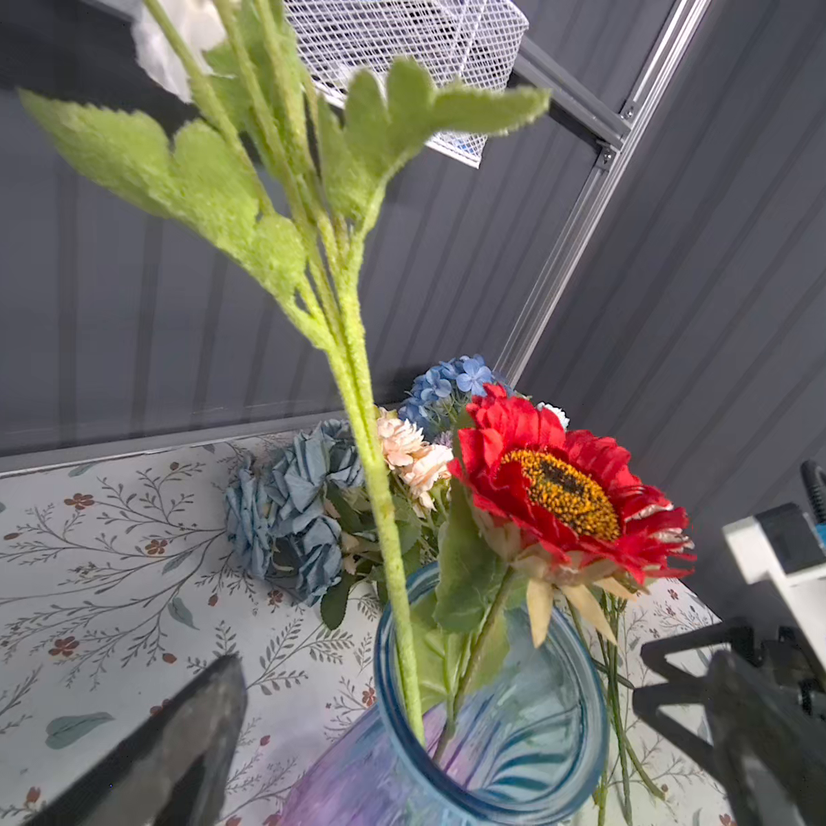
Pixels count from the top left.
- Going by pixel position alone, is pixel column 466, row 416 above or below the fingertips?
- Above.
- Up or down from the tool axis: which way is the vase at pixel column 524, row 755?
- Down.
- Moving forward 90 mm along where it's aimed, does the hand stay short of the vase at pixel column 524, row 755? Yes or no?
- No.
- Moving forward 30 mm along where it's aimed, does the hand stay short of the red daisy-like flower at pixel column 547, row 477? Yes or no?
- Yes.
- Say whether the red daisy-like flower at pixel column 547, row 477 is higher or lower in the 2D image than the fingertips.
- Higher.
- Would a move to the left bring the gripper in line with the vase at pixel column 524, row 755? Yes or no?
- No.
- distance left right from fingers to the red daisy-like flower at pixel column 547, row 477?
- Right: 2.7 cm.
